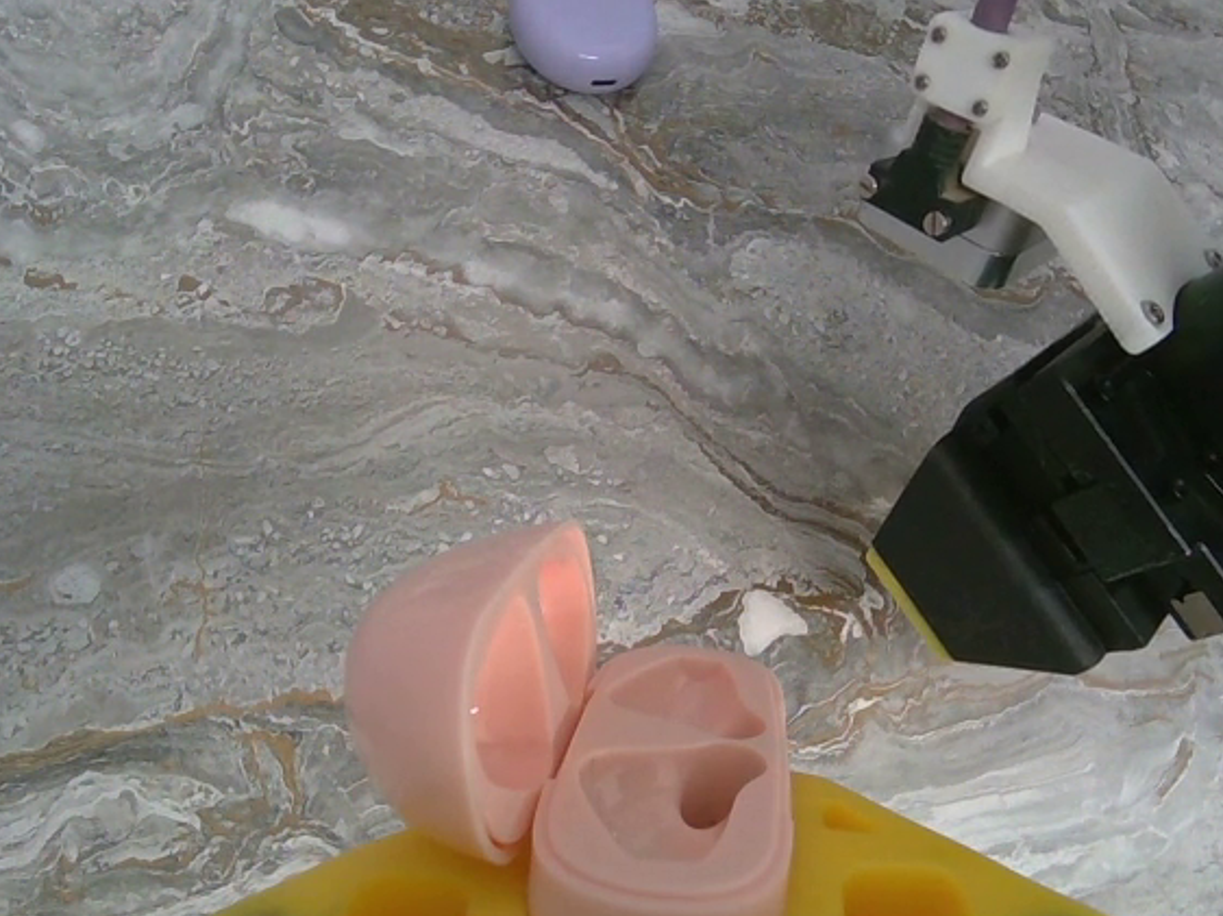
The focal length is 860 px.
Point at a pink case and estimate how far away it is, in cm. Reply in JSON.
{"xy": [653, 864], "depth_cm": 6.1}
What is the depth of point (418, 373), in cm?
24.3
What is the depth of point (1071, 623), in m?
0.18
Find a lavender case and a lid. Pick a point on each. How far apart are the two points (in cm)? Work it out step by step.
Lavender case: at (584, 29), depth ≈ 27.2 cm
Lid: at (471, 690), depth ≈ 6.2 cm
Gap in the image plane ≈ 16.9 cm
Depth gap = 27.2 − 6.2 = 21.0 cm
Total distance = √(gap in the image plane² + depth gap²) = √(16.9² + 21.0²) = 27.0 cm
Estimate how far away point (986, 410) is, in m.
0.18
